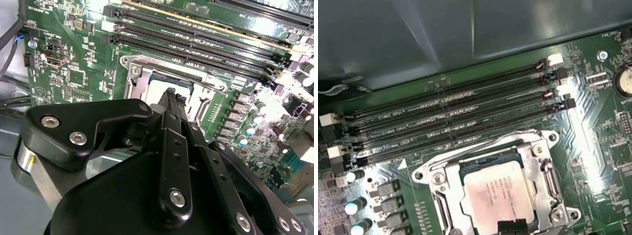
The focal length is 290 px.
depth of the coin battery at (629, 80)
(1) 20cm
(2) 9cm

(1)

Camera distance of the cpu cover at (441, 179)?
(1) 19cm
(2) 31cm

(1)

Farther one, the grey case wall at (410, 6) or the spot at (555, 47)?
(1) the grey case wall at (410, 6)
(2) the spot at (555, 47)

(2)

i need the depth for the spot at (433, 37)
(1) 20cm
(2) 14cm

(2)

